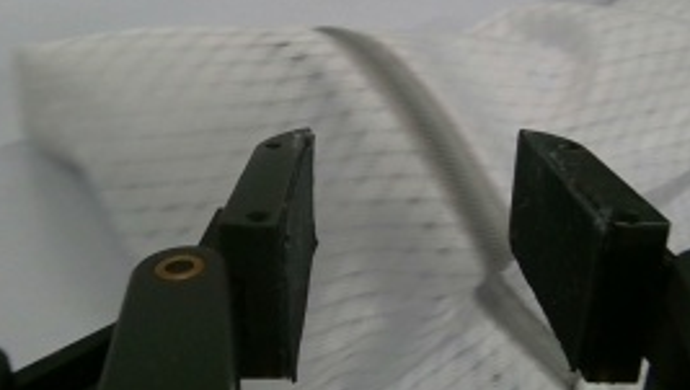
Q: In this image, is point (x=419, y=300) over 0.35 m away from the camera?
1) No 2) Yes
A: 1)
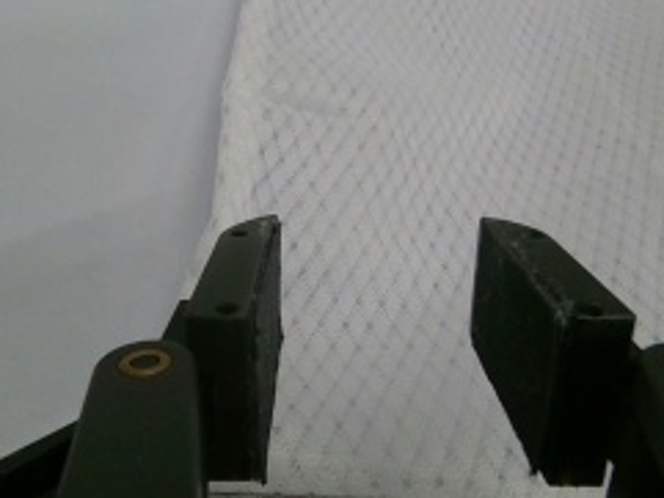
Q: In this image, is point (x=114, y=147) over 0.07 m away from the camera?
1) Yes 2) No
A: 1)
